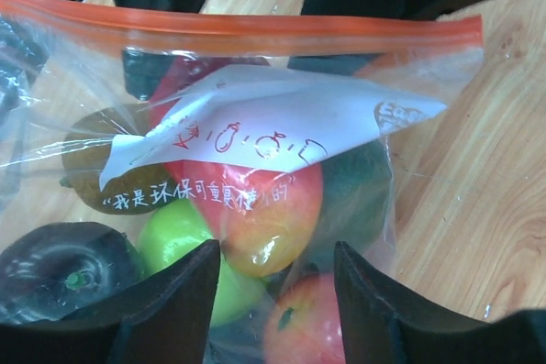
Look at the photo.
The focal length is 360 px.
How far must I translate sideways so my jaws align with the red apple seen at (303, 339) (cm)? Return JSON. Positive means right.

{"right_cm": 1.3}

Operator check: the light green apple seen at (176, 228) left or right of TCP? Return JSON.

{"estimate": "left"}

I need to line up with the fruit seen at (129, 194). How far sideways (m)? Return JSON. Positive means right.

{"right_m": -0.069}

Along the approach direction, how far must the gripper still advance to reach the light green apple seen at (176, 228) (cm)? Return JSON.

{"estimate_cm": 1.6}

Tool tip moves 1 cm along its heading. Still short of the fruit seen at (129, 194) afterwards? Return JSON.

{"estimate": true}

